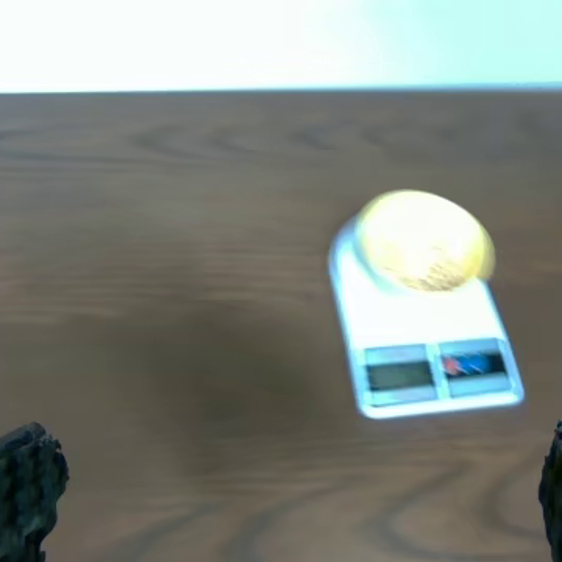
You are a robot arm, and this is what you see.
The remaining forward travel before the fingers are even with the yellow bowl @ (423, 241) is 409 millimeters.
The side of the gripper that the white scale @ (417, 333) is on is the right.
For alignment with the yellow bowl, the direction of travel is right.
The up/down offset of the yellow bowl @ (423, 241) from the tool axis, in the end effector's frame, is 117 millimeters down.
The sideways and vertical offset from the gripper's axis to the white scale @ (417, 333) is 103 millimeters right and 182 millimeters down.
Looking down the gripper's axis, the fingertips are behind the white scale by 338 millimeters.
